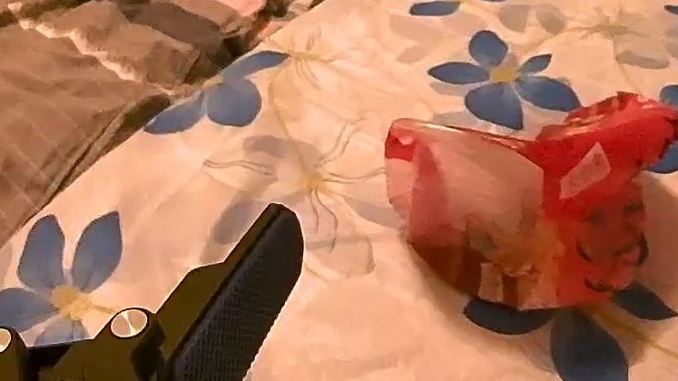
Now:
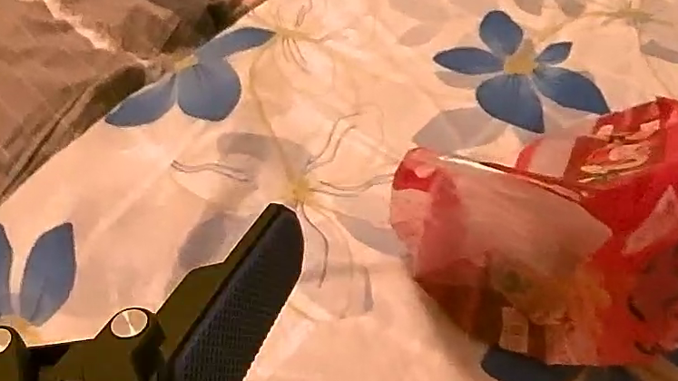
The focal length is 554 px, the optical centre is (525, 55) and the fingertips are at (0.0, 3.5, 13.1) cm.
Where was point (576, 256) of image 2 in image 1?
[534, 211]
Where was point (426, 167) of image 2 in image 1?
[408, 135]
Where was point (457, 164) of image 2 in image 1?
[432, 130]
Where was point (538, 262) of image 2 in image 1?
[507, 222]
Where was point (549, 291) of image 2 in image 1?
[518, 247]
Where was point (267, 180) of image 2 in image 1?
[285, 173]
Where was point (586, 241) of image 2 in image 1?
[537, 193]
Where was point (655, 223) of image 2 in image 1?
[585, 172]
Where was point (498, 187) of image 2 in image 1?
[465, 149]
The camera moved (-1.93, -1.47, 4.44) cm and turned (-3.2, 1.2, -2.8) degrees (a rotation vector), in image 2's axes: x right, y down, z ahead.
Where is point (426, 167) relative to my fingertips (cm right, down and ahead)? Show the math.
Same point in image 1: (408, 135)
Lens distortion: small
With the camera's turn undone = (408, 135) rotated by (3.2, -1.2, 2.8) degrees = (394, 98)
Parallax in y = 98 - 167 = -69 px
Pixels from centre = 98 - 55 = 43 px
Depth = (focal length * move down - pixels from centre * move ahead) / parallax = (554 * (-1.47) - 43 * 4.44) / (-69) = (-814.38 - 190.92) / (-69) = -1005.3 / (-69) = 14.6 cm
Right of the camera = (x - centre x) * depth / focal length = (426 - 525) * 14.6 / 554 = -2.6 cm
Down from the camera = (y - centre y) * depth / focal length = (167 - 55) * 14.6 / 554 = 3.0 cm
Offset = (right, down, depth) - fingertips = (-2.6, 3.0, 14.6) - (0.0, 3.5, 13.1) = (-2.6, -0.5, 1.5) cm
If I closed now, would that point be between the fingertips? no
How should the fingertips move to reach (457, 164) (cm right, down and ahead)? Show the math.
Same point in image 1: (432, 130)
Lens distortion: small
With the camera's turn undone = (432, 130) rotated by (3.2, -1.2, 2.8) degrees = (418, 94)
Parallax in y = 94 - 164 = -70 px
Pixels from centre = 94 - 55 = 39 px
Depth = (focal length * move down - pixels from centre * move ahead) / parallax = (554 * (-1.47) - 39 * 4.44) / (-70) = (-814.38 - 173.16) / (-70) = -987.54 / (-70) = 14.1 cm
Right of the camera = (x - centre x) * depth / focal length = (457 - 525) * 14.1 / 554 = -1.7 cm
Down from the camera = (y - centre y) * depth / focal length = (164 - 55) * 14.1 / 554 = 2.8 cm
Offset = (right, down, depth) - fingertips = (-1.7, 2.8, 14.1) - (0.0, 3.5, 13.1) = (-1.7, -0.7, 1.0) cm
If I closed now, would that point be between the fingertips? maybe
